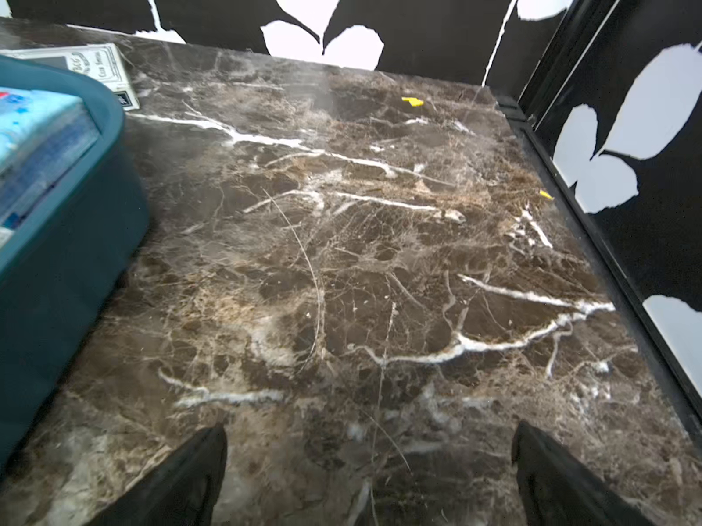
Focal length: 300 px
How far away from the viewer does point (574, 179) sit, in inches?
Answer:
Around 13.8 inches
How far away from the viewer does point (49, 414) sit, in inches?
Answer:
Around 5.4 inches
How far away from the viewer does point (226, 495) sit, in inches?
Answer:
Around 4.9 inches
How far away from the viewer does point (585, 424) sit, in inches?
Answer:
Around 6.3 inches
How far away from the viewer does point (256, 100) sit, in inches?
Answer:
Around 11.5 inches
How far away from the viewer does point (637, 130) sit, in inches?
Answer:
Around 11.0 inches
